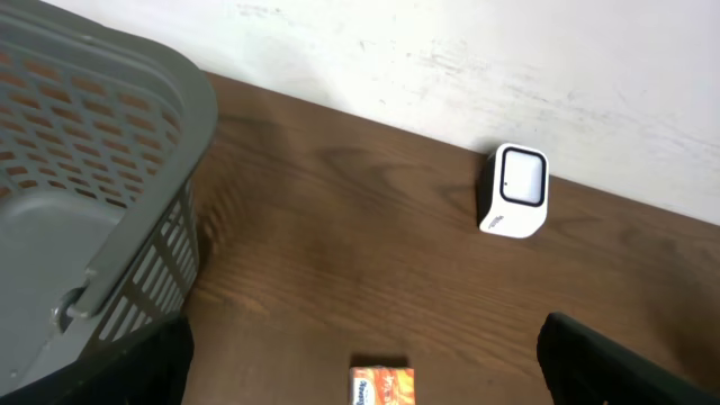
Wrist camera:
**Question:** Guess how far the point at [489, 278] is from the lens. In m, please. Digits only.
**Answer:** 0.532

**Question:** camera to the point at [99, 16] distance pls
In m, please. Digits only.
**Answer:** 0.563

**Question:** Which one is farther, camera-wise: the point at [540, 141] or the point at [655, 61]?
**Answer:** point at [540, 141]

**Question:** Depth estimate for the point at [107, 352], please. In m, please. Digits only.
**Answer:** 0.070

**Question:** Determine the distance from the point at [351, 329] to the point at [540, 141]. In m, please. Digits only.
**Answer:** 0.429

